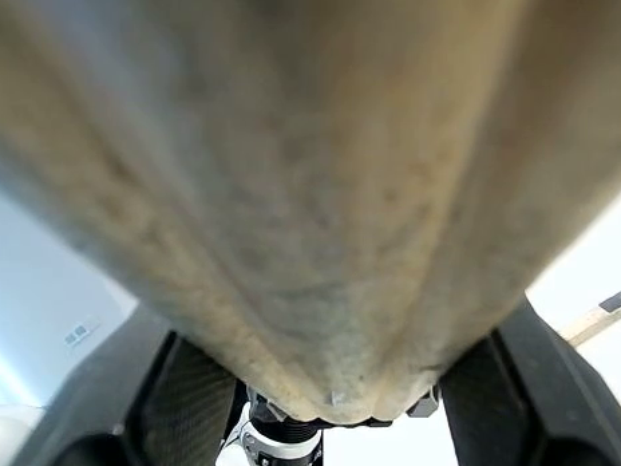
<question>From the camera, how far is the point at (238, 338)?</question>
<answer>69 millimeters.</answer>
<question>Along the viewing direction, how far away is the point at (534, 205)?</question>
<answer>48 millimeters.</answer>
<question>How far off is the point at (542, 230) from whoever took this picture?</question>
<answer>50 millimeters.</answer>
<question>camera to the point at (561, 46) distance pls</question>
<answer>37 millimeters.</answer>
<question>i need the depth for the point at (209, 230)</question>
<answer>54 millimeters.</answer>
